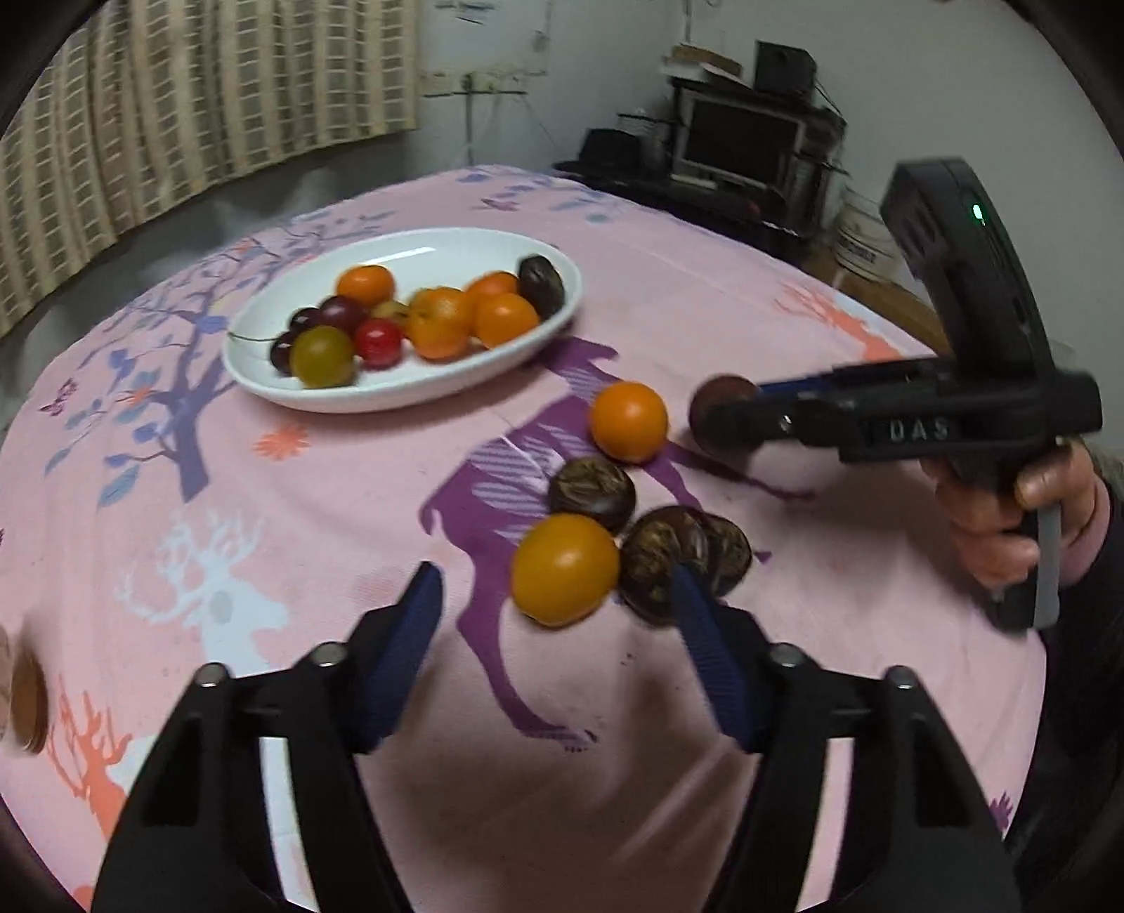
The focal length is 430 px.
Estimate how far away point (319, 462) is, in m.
0.195
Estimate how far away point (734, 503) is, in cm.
19.4
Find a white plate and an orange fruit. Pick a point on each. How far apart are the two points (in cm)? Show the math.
White plate: pixel (423, 258), depth ≈ 34.8 cm
Orange fruit: pixel (626, 414), depth ≈ 19.0 cm
Difference in the image plane ≈ 22.3 cm
Depth difference = 34.8 - 19.0 = 15.8 cm
Distance = √(difference in the image plane² + depth difference²) = √(22.3² + 15.8²) = 27.3 cm
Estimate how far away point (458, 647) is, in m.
0.144
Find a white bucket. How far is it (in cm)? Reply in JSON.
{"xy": [864, 245], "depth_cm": 92.5}
